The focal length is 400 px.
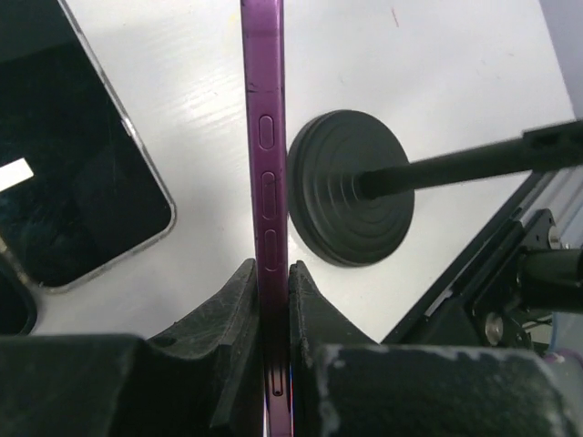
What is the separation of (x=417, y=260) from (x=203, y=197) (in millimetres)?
192

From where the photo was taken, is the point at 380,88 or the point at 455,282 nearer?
the point at 380,88

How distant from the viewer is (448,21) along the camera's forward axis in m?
0.385

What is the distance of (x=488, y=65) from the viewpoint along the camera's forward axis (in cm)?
41.9

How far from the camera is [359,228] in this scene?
0.276 metres

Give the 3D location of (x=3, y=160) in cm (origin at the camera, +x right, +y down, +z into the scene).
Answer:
(-12.3, -2.5, 16.8)

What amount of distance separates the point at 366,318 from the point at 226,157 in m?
0.154

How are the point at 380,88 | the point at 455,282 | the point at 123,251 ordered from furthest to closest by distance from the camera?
the point at 455,282
the point at 380,88
the point at 123,251

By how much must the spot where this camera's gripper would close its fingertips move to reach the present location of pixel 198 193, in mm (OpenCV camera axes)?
(-48, -32, 75)

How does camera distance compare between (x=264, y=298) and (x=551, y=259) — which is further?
(x=551, y=259)

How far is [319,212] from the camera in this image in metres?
0.257

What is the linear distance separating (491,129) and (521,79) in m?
0.104

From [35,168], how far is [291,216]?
14.2 centimetres

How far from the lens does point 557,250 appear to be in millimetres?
382

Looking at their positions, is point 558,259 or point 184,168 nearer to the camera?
point 184,168

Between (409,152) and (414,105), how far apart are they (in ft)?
0.146

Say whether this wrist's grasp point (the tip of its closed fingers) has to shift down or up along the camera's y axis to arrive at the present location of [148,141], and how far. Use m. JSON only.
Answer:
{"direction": "up", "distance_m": 0.059}

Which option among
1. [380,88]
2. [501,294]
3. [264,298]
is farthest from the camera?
[501,294]

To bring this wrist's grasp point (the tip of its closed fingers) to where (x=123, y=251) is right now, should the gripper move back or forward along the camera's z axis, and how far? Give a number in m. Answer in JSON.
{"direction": "forward", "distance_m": 0.044}

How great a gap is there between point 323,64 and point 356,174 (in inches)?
3.33

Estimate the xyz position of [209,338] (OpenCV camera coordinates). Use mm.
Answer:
(-16, 23, 76)

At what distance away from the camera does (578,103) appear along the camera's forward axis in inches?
22.12

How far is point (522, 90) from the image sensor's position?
1.506 feet

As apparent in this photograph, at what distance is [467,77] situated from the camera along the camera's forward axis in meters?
0.394

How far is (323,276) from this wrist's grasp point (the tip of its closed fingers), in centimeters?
12.6

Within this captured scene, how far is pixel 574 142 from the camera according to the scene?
16.6cm

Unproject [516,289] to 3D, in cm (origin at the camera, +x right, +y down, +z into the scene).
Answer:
(22.3, 7.0, 39.0)
